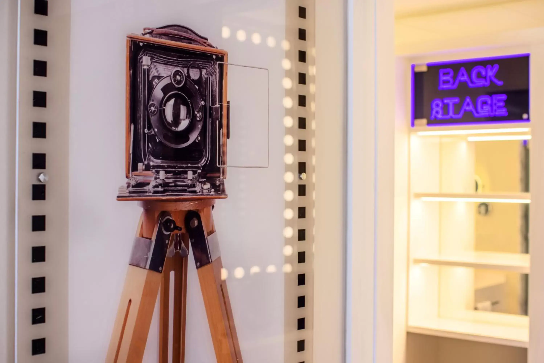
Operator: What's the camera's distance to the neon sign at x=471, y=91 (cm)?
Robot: About 383.9cm.
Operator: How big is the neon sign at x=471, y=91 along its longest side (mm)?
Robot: I'd put the neon sign at x=471, y=91 at 680mm.
